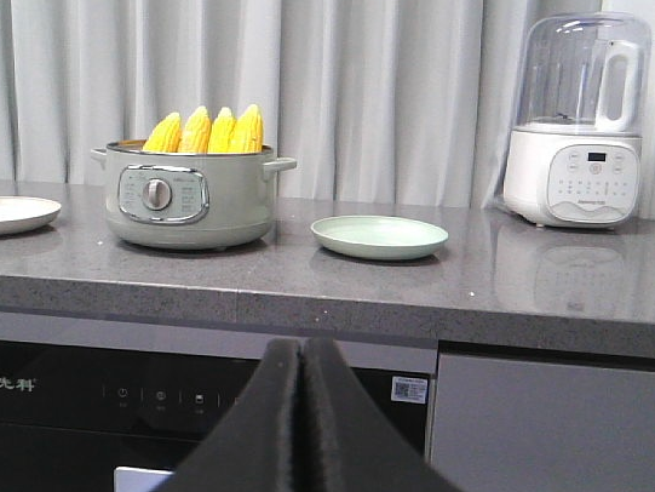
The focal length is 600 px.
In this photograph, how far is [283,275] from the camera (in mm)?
724

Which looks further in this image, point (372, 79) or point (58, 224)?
point (372, 79)

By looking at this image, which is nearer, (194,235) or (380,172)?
(194,235)

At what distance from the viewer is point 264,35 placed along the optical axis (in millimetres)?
1192

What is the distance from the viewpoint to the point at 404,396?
2.289ft

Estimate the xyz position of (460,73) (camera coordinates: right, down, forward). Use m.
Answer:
(0.258, -0.336, 1.184)

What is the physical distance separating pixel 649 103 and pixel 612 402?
739mm

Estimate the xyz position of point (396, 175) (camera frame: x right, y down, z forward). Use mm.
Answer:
(144, -148, 1262)

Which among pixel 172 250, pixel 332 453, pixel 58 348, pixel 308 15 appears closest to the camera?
pixel 332 453

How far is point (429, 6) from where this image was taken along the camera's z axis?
1.181 m

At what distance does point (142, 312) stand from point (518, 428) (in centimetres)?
44.1

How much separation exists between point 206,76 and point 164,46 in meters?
0.114

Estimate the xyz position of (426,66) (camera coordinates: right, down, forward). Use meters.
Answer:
(0.197, -0.358, 1.207)

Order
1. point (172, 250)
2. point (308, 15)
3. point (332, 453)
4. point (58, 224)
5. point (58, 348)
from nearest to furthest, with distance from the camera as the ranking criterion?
1. point (332, 453)
2. point (58, 348)
3. point (172, 250)
4. point (58, 224)
5. point (308, 15)

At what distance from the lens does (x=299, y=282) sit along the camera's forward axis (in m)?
0.702

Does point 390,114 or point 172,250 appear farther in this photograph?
point 390,114

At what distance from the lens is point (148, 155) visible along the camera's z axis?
750mm

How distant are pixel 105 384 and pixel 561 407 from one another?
1.710 ft

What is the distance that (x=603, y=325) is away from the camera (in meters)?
0.644

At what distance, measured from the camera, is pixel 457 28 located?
3.836ft

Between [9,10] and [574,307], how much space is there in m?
1.240

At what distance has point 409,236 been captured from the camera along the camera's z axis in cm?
90.7

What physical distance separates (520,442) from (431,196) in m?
0.652
